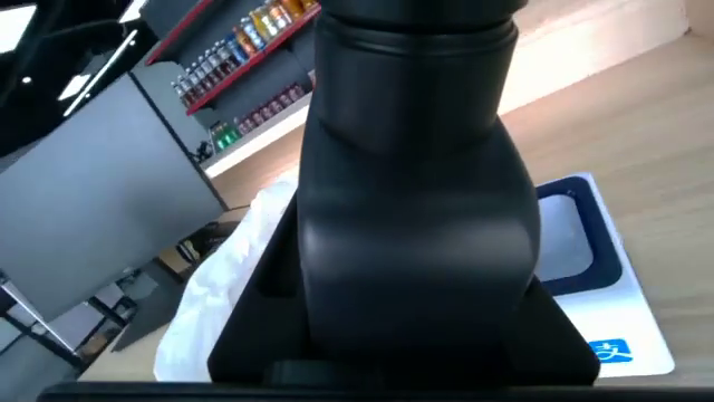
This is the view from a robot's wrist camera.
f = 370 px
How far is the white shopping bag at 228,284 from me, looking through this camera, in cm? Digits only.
36.4

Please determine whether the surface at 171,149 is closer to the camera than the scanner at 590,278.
no

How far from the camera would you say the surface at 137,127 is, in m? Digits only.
0.644

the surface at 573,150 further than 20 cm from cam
yes

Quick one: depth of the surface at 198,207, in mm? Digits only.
670

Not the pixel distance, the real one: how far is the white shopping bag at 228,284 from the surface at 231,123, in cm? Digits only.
188.2

